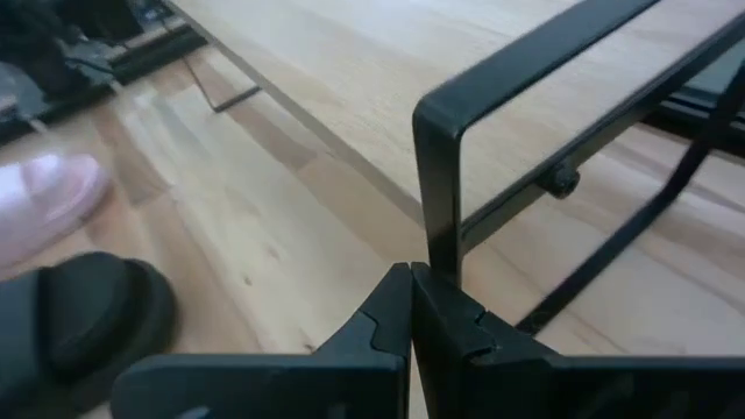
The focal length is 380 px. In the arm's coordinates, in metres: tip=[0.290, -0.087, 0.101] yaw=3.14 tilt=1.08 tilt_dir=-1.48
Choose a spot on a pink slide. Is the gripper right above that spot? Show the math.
Pink slide: at (52, 185)
Going straight down, the gripper lands at: (432, 395)
Error right in the picture ≈ -0.317 m
Error up in the picture ≈ 0.178 m
Picture right, in the arm's axes = (cos(yaw), sin(yaw)) = (cos(3.14), sin(3.14)) = (-1.000, 0.002)
Picture up, in the arm's axes = (-sin(yaw), cos(yaw)) = (-0.002, -1.000)
Move = error right · picture right + error up · picture up = -0.317 · (-1.000, 0.002) + 0.178 · (-0.002, -1.000) = (0.317, -0.179) m
New position = tip + move = (0.290, -0.087) + (0.317, -0.179) = (0.607, -0.266) m
Distance to move = √(0.317² + (-0.179)²) = 0.364 m
Lined up (within 0.02 m)? 0.364 ≥ 0.02, so no
